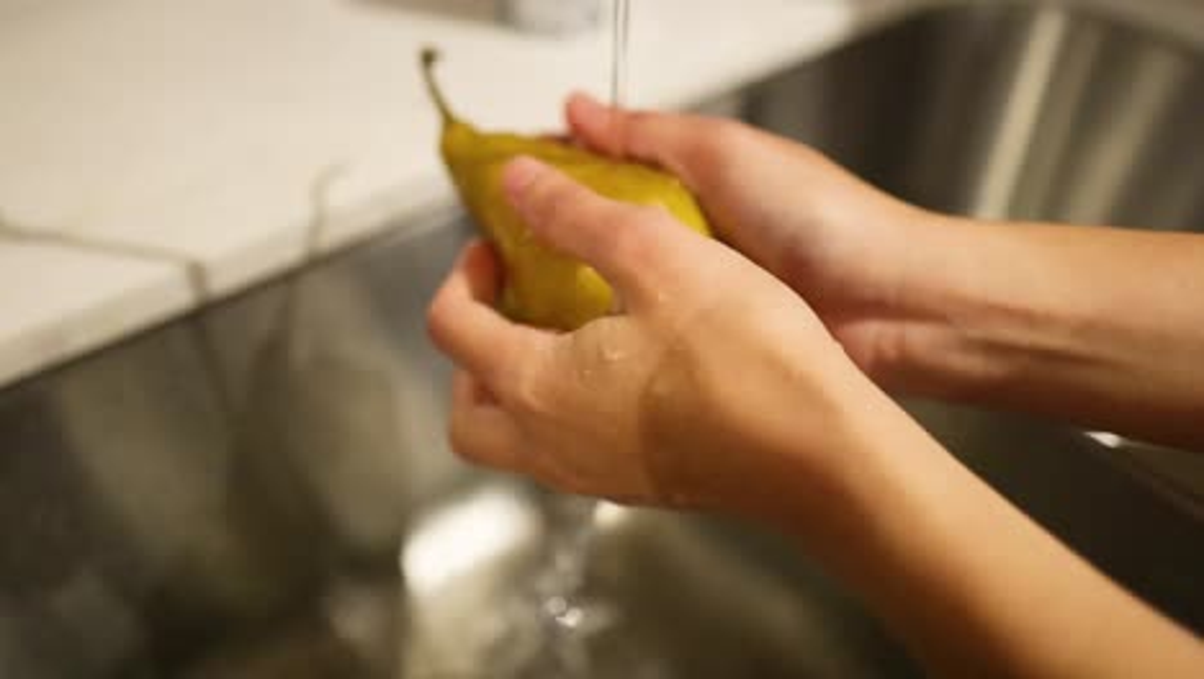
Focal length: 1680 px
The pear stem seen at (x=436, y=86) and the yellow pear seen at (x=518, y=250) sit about 65 mm from each other.
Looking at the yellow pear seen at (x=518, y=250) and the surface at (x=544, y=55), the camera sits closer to the yellow pear seen at (x=518, y=250).
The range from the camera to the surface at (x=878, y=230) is 525 mm.
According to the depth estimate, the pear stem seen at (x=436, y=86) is 523 mm from the camera.
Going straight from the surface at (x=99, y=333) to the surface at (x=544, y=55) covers 196 mm.
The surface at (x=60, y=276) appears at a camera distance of 508 mm.
